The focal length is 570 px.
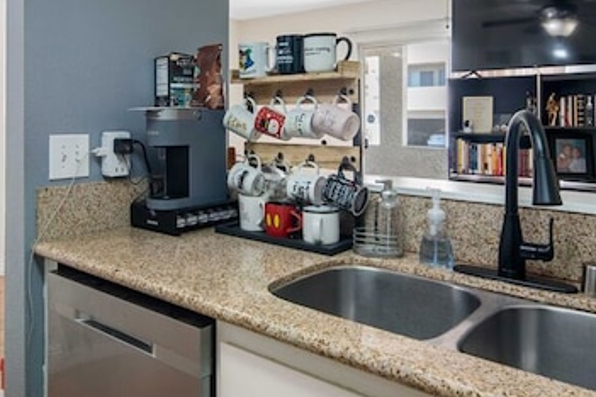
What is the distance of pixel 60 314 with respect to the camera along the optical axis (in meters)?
1.41

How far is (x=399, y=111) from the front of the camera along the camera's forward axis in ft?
18.3

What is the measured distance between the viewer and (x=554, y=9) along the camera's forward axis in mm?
4313

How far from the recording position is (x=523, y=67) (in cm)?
442

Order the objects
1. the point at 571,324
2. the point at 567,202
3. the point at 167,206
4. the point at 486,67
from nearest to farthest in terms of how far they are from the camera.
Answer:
the point at 571,324 → the point at 567,202 → the point at 167,206 → the point at 486,67

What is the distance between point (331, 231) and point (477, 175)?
3.40 m

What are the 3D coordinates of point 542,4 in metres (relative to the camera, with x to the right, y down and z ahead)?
(1.73, -1.40, 4.36)

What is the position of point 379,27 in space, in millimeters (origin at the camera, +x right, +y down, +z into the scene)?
(755, -1635, 5603)

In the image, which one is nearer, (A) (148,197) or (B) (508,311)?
(B) (508,311)

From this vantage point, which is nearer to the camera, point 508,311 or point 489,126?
point 508,311

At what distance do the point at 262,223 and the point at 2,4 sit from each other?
147 inches

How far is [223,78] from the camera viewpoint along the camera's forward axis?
1996 mm

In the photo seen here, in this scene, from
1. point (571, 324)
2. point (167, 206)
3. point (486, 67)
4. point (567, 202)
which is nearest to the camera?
point (571, 324)

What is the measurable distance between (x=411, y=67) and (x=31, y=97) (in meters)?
4.51

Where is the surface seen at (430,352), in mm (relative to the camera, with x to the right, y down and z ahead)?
(194, 230, 896)

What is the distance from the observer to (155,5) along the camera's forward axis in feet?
5.95

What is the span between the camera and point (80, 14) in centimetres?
159

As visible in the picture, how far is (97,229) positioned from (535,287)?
1.16 metres

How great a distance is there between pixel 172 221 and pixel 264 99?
373cm

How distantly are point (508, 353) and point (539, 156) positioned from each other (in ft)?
1.29

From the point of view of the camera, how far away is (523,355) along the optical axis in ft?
3.89

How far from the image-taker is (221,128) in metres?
1.85

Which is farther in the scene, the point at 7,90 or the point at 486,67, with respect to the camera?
the point at 486,67
